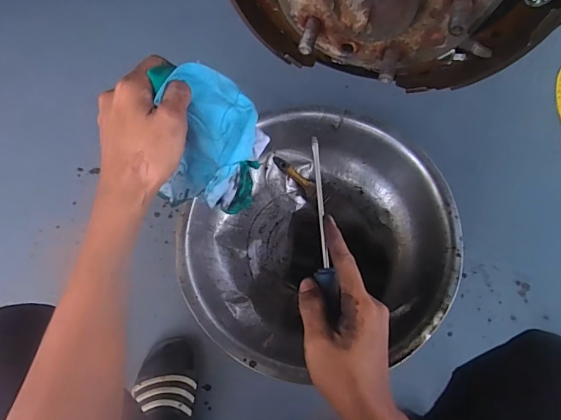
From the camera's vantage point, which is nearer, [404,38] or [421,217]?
[404,38]

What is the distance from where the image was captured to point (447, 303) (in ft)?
2.169

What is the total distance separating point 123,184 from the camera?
301 millimetres

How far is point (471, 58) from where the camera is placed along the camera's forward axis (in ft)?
1.093

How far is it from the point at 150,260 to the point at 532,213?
0.954m

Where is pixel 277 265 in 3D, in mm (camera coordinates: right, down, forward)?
(-6, 119, 849)

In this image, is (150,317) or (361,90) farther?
(361,90)

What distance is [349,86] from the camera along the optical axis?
1.006 metres

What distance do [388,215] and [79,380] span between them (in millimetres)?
700

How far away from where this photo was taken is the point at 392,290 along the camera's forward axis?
797 millimetres

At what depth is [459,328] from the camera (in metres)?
0.784

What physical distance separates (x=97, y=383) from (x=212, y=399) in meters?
0.523

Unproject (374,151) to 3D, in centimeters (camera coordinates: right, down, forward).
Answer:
(19.8, -12.5, 83.9)

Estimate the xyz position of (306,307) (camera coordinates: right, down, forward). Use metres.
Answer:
(0.023, 0.085, 0.346)

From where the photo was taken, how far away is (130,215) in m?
0.302

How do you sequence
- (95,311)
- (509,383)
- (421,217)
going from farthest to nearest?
(421,217) > (509,383) > (95,311)

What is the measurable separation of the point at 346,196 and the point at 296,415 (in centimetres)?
44.4

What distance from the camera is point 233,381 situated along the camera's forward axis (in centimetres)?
76.3

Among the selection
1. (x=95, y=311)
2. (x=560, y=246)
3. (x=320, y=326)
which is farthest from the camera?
(x=560, y=246)

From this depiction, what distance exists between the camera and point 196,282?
2.243ft

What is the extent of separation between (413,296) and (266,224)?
33.3cm

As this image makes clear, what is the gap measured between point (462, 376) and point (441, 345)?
15.77 inches

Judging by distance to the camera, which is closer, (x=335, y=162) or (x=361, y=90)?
(x=335, y=162)
